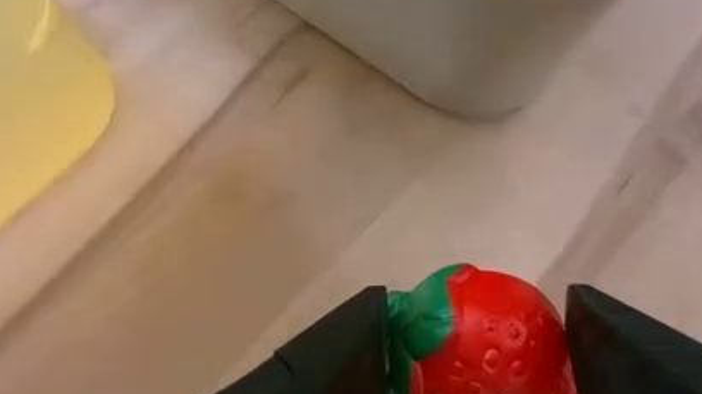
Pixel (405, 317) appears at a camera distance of 0.10 m.
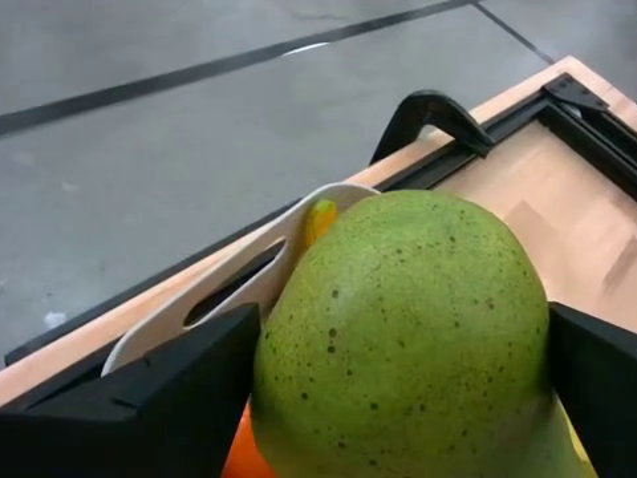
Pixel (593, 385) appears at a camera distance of 0.08 m.
